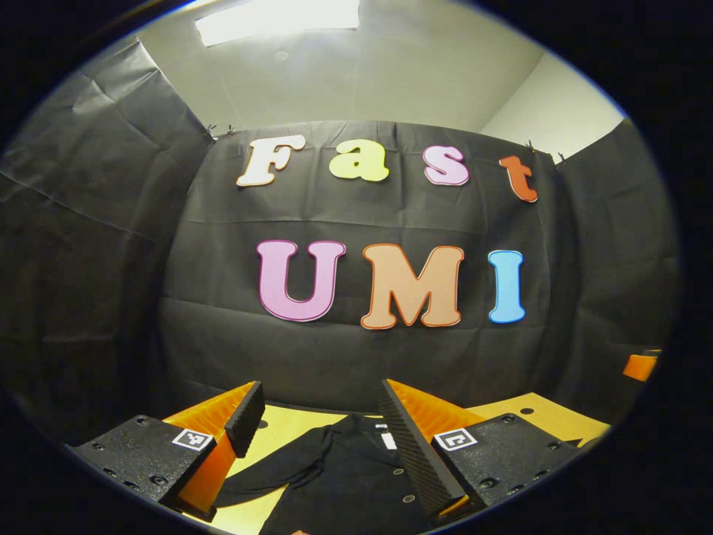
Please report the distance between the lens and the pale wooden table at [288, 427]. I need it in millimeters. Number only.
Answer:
478
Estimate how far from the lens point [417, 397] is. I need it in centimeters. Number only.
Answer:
11.1
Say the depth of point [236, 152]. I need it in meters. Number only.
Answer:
0.909
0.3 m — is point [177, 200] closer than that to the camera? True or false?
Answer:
false
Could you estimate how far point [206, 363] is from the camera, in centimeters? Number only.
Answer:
64.7
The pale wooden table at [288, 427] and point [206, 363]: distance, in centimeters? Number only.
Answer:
40.5
